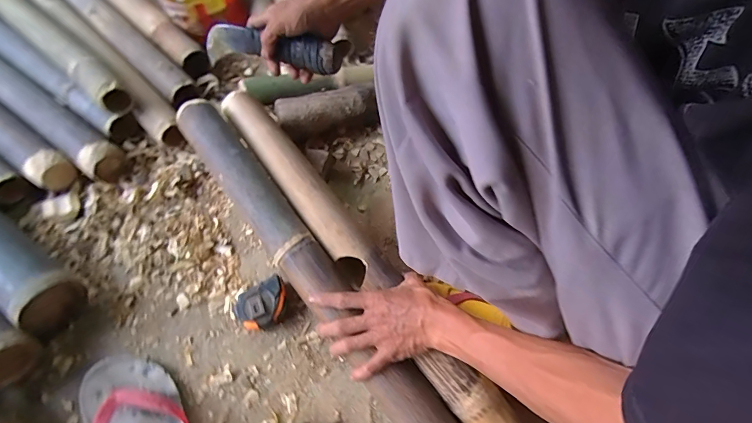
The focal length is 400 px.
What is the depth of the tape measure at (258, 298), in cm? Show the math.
Edges: (234, 316), (285, 289)
Actual size parallel to the image plane ≈ 7.8 cm
Size in pixels = sqrt((285 - 234)^2 + (316 - 289)^2) = 58 px
Distance from the camera = focal length * actual size / size in pixels = 400 * 7.8 / 58 = 53.8 cm
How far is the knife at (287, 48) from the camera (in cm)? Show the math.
Edges: (207, 38), (345, 57)
Actual size parallel to the image plane ≈ 18.3 cm
Size in pixels = sqrt((345 - 207)^2 + (57 - 38)^2) = 139 px
Distance from the camera = focal length * actual size / size in pixels = 400 * 18.3 / 139 = 52.7 cm
